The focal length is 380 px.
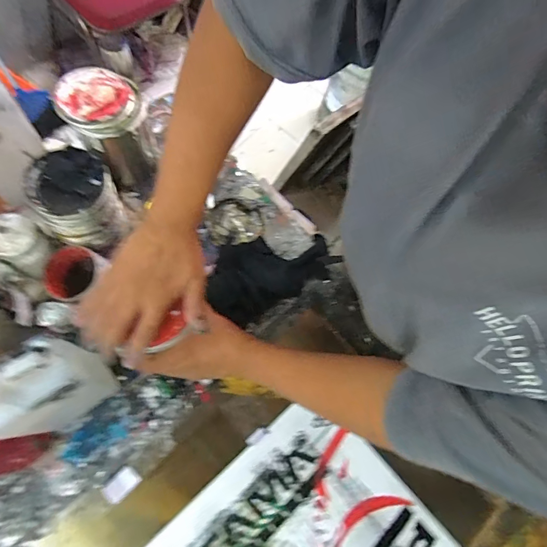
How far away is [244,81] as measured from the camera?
14.64 inches

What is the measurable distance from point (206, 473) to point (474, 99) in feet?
1.768

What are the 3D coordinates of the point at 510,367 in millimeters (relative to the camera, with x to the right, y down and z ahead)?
(147, 58, 236)

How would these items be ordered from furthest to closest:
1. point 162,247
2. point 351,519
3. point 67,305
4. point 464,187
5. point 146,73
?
point 146,73, point 351,519, point 67,305, point 162,247, point 464,187

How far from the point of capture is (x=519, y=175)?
0.215 metres

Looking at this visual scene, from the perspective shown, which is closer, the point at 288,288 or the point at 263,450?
the point at 263,450

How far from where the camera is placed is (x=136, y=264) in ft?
1.370

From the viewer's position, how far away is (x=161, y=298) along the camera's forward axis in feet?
1.404

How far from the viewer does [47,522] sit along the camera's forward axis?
1.629 feet

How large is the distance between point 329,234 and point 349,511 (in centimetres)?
123.8

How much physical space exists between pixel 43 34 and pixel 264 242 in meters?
1.746

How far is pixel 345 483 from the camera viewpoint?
1.817 feet

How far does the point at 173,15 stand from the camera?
179.1 centimetres

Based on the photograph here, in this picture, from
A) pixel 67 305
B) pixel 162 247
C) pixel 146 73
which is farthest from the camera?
pixel 146 73

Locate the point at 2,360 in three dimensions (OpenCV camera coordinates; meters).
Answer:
(-0.260, 0.084, 0.366)

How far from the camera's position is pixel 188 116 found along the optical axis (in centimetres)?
37.5

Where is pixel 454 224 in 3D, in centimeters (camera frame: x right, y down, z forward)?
(12.2, -3.3, 25.6)

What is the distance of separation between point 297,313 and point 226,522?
316 mm

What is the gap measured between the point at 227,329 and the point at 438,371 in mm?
284

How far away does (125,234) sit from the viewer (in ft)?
2.045

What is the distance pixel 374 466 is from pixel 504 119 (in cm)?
50.9

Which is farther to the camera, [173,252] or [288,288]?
[288,288]

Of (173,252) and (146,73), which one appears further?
(146,73)
